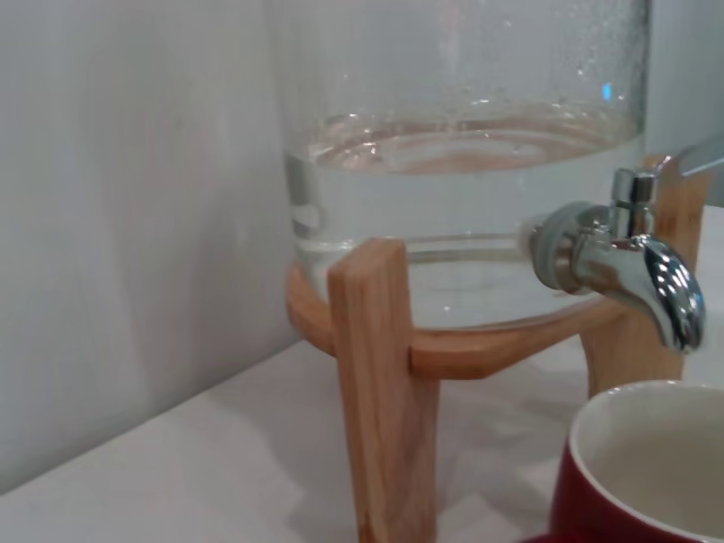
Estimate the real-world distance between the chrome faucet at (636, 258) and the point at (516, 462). ~157 millimetres
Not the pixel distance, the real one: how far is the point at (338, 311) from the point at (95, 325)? ~210 millimetres
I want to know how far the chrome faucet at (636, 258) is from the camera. ~219 millimetres
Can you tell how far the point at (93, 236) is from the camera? ~367 millimetres
